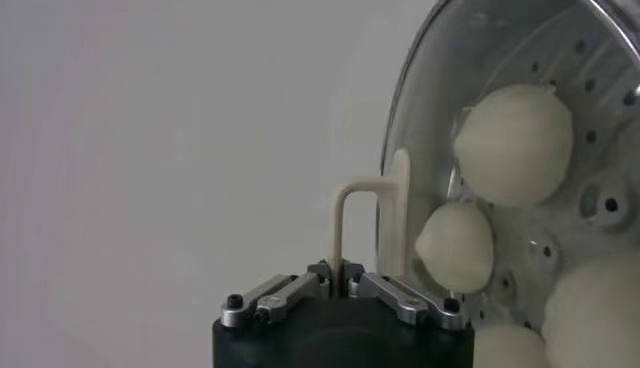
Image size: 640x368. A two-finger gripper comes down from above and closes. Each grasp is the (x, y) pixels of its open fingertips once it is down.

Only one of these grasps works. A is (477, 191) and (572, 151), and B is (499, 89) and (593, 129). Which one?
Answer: A

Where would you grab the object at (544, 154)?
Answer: [[490, 206], [520, 76]]

